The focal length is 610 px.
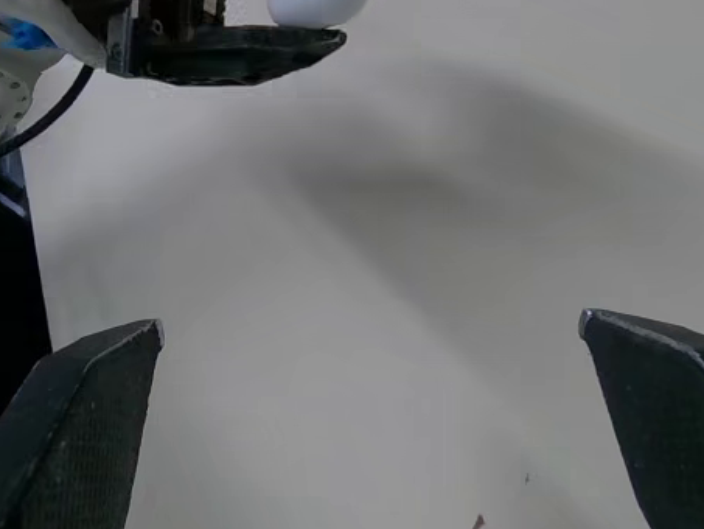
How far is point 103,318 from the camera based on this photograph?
36.1 centimetres

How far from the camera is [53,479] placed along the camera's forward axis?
60 millimetres

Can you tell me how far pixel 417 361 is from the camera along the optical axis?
0.246 metres

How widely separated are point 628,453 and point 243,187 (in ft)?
0.989

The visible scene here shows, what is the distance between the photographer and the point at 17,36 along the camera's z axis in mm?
244

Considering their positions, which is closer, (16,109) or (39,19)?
(39,19)

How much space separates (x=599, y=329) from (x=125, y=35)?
18.4 centimetres

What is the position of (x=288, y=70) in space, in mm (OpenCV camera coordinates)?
(-23, -68, 213)

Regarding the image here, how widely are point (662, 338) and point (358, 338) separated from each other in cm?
18.9

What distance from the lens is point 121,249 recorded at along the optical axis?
0.390 meters

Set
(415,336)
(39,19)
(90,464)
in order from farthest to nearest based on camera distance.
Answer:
(415,336)
(39,19)
(90,464)

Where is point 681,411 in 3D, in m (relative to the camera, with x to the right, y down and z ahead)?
(0.041, 0.019, 0.077)

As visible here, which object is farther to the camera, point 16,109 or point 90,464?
point 16,109

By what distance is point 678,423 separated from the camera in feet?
0.255

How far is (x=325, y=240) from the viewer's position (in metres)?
0.308

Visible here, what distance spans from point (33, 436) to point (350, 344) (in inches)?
8.25

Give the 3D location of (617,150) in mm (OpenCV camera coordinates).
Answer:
(109, -47, 254)

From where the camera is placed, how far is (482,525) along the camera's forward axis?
189 millimetres

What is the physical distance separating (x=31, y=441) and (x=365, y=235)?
0.241 meters

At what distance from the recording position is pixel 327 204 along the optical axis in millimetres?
321

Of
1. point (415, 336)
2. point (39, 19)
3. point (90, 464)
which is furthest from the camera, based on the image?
point (415, 336)

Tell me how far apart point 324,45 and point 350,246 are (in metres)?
0.120
